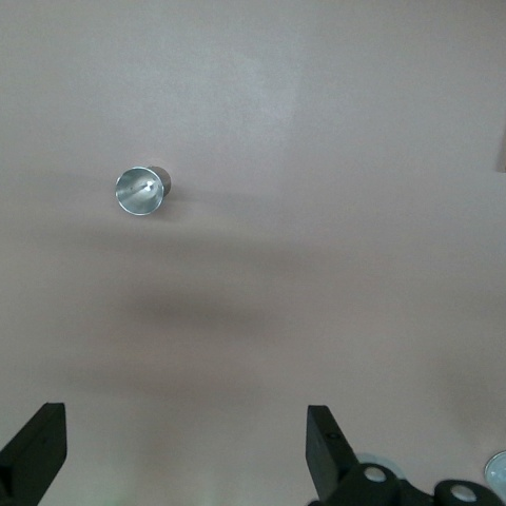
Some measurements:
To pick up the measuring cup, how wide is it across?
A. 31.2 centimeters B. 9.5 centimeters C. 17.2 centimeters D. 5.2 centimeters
D
